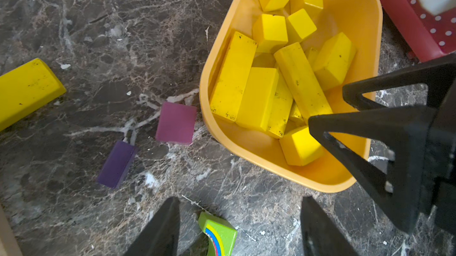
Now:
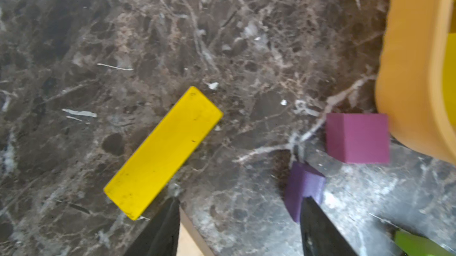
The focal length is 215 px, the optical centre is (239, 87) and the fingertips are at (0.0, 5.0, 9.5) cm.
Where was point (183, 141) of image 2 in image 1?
[8, 102]
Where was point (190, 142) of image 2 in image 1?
[16, 104]
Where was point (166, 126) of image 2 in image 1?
out of view
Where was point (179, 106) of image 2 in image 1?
[16, 71]
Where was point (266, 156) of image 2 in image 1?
[99, 135]
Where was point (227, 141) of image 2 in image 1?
[63, 116]
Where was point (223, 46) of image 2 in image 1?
[85, 37]
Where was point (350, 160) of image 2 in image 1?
[160, 139]
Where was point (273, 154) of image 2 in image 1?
[107, 134]
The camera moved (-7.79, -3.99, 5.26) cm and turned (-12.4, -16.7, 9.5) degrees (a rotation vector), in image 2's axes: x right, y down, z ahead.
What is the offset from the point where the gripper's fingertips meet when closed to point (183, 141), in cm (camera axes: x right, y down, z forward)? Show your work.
Same point in image 1: (8, 102)
Lens distortion: small
With the camera's turn undone = (8, 102) rotated by (12.4, 16.7, -9.5) degrees = (115, 82)
Shift in x = 115 - 183 = -68 px
Pixels from centre = 115 - 239 = -124 px
Depth = (focal length * move right - pixels from centre * move ahead) / shift = (215 * (-7.79) - (-124) * 5.26) / (-68) = (-1674.85 - (-652.24)) / (-68) = -1022.61 / (-68) = 15.0 cm
Right of the camera: about -3.9 cm
Down from the camera: about 3.5 cm
Offset = (right, down, depth) - fingertips = (-3.9, 3.5, 15.0) - (0.0, 5.0, 9.5) = (-3.9, -1.5, 5.5) cm
Between the fingers? no
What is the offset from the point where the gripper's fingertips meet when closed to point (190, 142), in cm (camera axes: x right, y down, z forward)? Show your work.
Same point in image 1: (16, 104)
Lens distortion: small
With the camera's turn undone = (16, 104) rotated by (12.4, 16.7, -9.5) degrees = (120, 83)
Shift in x = 120 - 190 = -70 px
Pixels from centre = 120 - 239 = -119 px
Depth = (focal length * move right - pixels from centre * move ahead) / shift = (215 * (-7.79) - (-119) * 5.26) / (-70) = (-1674.85 - (-625.94)) / (-70) = -1048.91 / (-70) = 15.0 cm
Right of the camera: about -3.4 cm
Down from the camera: about 3.6 cm
Offset = (right, down, depth) - fingertips = (-3.4, 3.6, 15.0) - (0.0, 5.0, 9.5) = (-3.4, -1.4, 5.5) cm
Between the fingers? no
